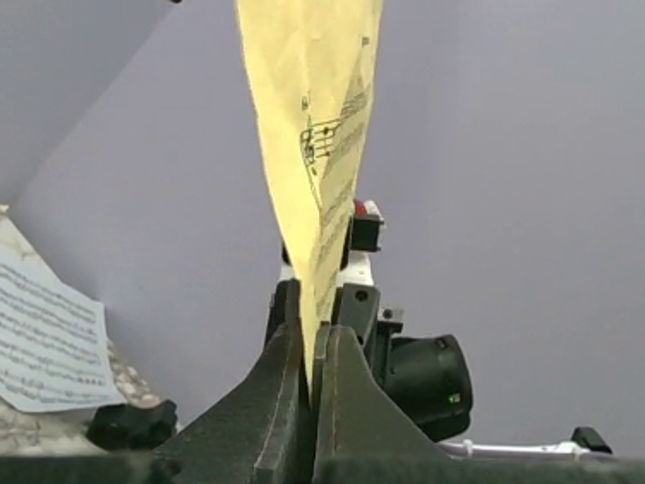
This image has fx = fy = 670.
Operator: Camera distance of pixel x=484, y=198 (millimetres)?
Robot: I'd estimate 855 mm.
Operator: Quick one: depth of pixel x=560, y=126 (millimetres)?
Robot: Around 830 mm.
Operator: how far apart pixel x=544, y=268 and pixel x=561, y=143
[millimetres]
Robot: Somewhere around 158 mm.
